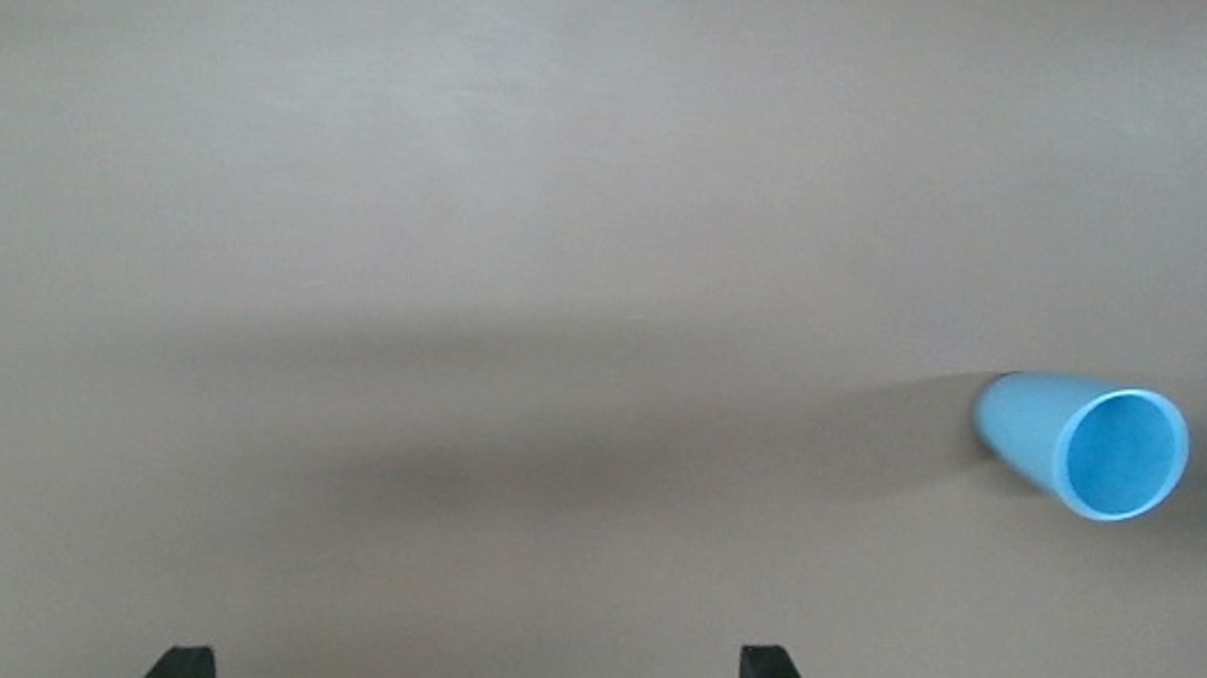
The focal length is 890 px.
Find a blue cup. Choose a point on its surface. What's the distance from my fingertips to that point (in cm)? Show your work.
Where the fingertips would meet: pixel (480, 666), depth ≈ 16.4 cm
Blue cup: pixel (1102, 445), depth ≈ 54.9 cm
Forward = object depth - fingertip depth = 54.9 - 16.4 = 38.5 cm
Right of the fingertips ≈ 36.4 cm
Down from the fingertips ≈ 0.9 cm
Straight-line distance = sqrt(forward^2 + right^2 + down^2) = sqrt(38.5^2 + 36.4^2 + 0.9^2) = 53.0 cm
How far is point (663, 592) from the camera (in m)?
0.602
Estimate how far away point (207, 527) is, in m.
0.563
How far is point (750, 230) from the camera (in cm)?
55.8
